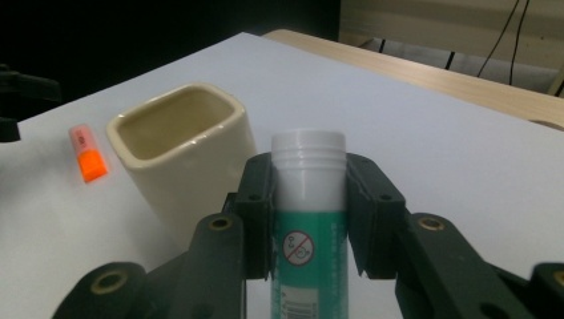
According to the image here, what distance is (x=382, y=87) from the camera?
386mm

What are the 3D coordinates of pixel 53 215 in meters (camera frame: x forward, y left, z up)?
(0.292, 0.232, -0.058)

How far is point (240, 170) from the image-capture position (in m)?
0.197

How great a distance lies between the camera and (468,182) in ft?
0.821

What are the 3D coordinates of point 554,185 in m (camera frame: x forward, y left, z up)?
(0.236, -0.224, -0.022)

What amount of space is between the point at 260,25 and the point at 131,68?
473mm

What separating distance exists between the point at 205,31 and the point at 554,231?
0.929 m

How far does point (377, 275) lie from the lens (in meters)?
0.075

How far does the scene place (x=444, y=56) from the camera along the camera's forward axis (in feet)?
5.908

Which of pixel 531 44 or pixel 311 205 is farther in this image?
pixel 531 44

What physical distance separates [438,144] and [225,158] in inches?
8.74

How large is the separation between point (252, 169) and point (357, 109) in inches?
11.42

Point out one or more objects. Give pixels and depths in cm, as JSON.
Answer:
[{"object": "glue stick", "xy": [306, 219], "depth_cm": 8.4}]

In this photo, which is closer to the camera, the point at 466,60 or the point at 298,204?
the point at 298,204

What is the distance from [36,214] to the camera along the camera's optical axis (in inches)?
11.67

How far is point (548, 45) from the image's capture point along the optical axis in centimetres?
108.5

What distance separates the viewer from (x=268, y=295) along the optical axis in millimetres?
203
